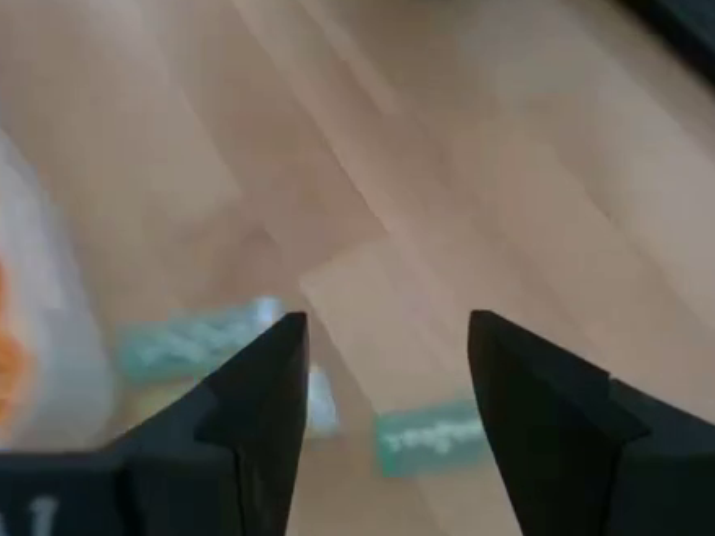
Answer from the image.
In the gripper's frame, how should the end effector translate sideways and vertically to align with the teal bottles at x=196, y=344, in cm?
left by 7.0, down by 5.1
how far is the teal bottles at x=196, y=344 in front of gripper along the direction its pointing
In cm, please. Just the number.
8.4
